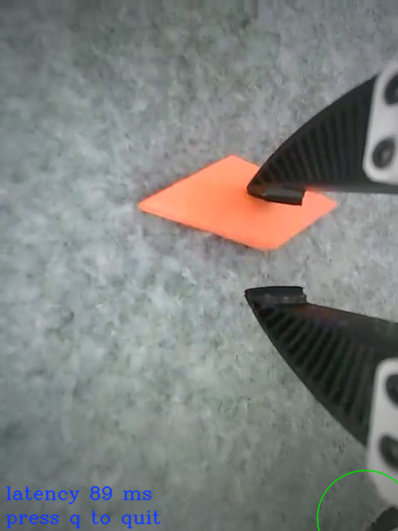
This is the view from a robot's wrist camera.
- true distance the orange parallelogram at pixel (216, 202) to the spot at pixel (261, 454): 0.093m.
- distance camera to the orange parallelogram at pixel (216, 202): 0.123m.
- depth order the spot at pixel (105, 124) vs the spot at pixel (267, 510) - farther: The spot at pixel (267, 510).
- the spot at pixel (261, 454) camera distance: 0.140m.
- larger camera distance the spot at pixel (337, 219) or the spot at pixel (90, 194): The spot at pixel (337, 219).
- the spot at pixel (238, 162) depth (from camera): 0.132m.
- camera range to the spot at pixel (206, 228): 0.124m.
